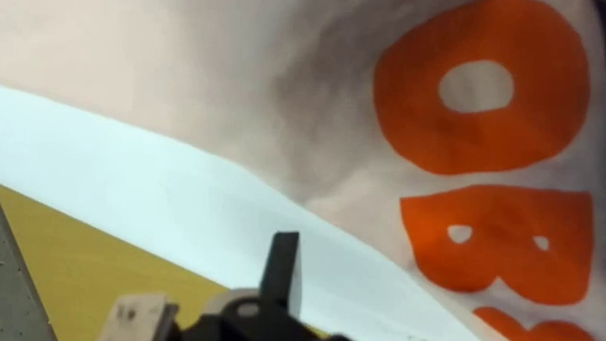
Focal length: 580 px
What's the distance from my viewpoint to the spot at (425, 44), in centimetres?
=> 14.3 centimetres
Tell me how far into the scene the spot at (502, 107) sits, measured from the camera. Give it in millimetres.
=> 138 millimetres
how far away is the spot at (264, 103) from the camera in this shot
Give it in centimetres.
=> 16.0 centimetres
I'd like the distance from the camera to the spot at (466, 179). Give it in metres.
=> 0.149 metres
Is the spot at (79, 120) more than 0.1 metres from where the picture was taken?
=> Yes
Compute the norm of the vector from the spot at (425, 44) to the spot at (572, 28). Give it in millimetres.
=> 34 millimetres
